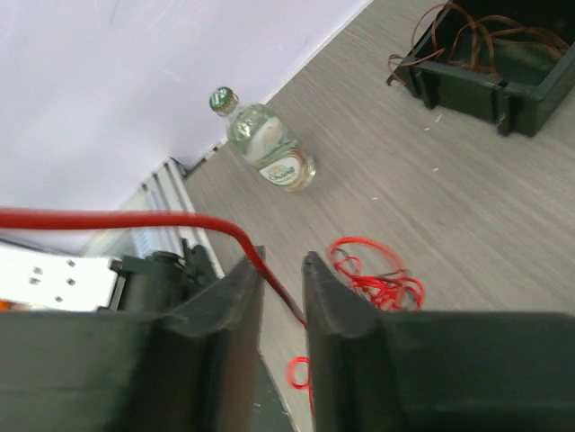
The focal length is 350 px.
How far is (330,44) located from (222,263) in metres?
0.373

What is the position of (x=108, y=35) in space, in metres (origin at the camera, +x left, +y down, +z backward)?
(0.245, -0.244, -0.473)

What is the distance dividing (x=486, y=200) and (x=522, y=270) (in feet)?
0.245

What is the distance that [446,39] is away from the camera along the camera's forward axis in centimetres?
41.3

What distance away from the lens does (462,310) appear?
323mm

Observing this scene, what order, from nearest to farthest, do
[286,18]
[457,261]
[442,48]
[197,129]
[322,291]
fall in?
1. [322,291]
2. [457,261]
3. [442,48]
4. [286,18]
5. [197,129]

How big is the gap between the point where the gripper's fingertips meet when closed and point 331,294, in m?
0.056

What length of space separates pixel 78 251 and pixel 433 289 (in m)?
0.655

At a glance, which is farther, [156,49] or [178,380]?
[156,49]

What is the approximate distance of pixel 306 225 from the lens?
0.442 meters

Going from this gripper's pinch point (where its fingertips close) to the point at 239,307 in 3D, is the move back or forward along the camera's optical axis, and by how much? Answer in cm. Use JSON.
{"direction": "back", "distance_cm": 6.1}

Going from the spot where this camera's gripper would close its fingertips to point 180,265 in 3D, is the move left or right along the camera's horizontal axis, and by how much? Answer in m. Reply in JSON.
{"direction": "left", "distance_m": 0.119}

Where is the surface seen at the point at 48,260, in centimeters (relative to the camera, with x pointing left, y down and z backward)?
(23.0, 4.3, -33.3)

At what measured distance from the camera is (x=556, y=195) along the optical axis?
31.8 centimetres

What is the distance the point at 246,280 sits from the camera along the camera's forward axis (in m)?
0.107

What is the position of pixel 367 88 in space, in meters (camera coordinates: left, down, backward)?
(-0.107, -0.172, -0.476)

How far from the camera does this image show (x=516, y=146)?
35.1 centimetres

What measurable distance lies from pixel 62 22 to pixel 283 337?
0.477 meters

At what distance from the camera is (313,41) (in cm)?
61.2

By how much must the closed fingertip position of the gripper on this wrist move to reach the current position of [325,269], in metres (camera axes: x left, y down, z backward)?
(-0.015, 0.000, 0.032)

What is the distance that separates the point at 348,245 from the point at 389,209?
0.062m

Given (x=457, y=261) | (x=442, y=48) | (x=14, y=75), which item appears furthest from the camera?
(x=14, y=75)

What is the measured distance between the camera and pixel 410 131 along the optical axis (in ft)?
1.373

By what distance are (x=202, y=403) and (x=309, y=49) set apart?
25.42 inches

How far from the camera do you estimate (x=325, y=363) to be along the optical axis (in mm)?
79

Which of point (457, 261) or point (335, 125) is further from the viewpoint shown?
point (335, 125)

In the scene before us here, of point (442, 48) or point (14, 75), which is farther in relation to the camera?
point (14, 75)
